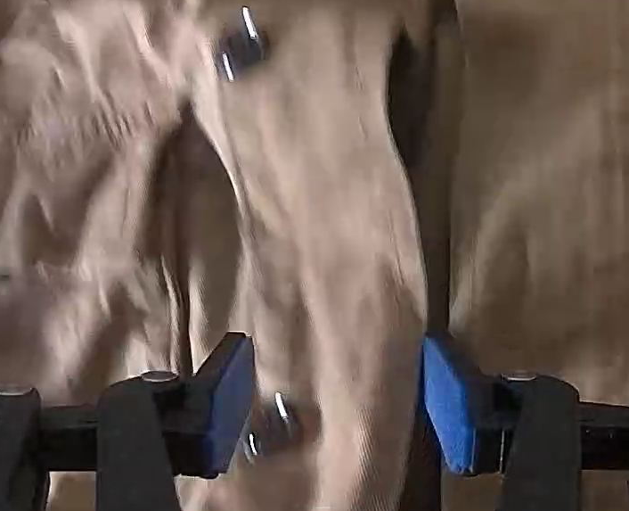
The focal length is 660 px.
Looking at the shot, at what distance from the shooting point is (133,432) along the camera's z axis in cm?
8.2

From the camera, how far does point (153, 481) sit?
7.1cm

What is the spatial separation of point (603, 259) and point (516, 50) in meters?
0.072

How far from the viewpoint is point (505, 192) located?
198 millimetres

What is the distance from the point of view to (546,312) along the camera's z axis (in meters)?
0.190

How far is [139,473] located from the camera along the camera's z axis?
7.3cm

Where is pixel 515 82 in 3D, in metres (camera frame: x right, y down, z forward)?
(0.064, -0.055, 0.201)

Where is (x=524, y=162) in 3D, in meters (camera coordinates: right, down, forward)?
(0.064, -0.028, 0.197)

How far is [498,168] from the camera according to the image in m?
0.200

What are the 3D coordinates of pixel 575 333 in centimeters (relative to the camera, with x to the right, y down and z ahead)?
(7.7, 2.4, 18.6)

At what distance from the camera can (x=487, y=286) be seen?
196 mm

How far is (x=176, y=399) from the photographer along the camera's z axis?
9.9 centimetres

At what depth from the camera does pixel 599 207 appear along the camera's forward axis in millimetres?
186
